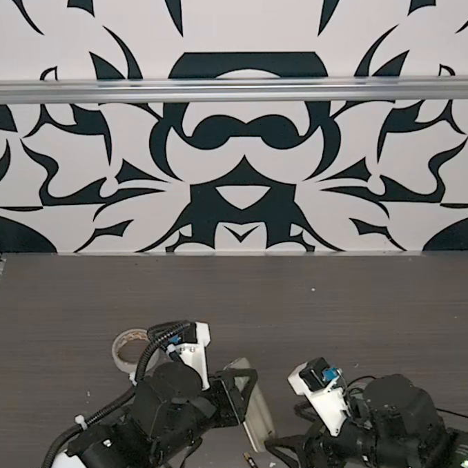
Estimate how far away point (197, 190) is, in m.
1.14
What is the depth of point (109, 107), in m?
0.99
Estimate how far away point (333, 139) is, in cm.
104.8
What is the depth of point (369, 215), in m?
1.19
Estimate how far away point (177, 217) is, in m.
1.19
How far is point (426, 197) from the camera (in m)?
1.15
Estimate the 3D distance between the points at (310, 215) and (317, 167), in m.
0.12
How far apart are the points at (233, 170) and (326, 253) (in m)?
0.32
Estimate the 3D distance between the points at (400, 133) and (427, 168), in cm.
11.5
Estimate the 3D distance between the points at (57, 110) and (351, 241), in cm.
70.7
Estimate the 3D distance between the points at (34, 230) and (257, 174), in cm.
53.0
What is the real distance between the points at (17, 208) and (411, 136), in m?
0.86
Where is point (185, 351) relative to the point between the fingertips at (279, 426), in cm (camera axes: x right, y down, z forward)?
-13.0, -11.1, -6.0
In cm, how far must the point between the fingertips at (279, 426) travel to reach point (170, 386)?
24.0
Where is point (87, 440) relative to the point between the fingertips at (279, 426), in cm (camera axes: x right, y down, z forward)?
-22.8, -2.5, -17.6
